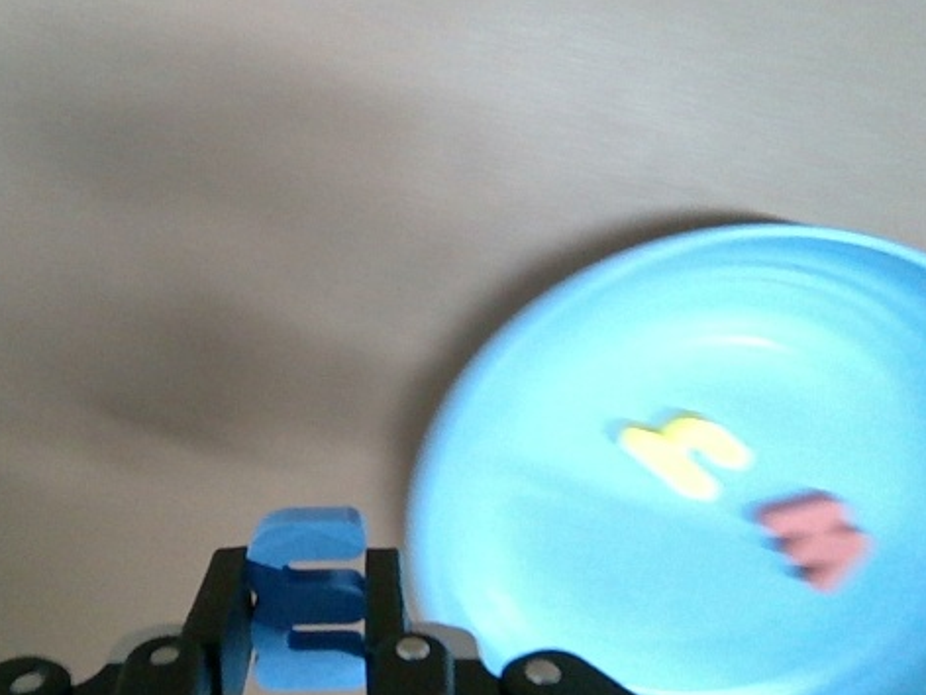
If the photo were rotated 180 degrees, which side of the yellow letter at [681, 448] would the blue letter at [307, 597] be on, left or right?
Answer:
right
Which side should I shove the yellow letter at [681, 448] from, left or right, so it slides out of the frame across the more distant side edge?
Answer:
right
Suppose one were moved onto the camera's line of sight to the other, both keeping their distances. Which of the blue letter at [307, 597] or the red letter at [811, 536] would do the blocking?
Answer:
the blue letter
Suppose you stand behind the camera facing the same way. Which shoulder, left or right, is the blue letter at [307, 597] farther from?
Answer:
right
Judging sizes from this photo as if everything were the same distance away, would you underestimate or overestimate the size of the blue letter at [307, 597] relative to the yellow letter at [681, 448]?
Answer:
overestimate
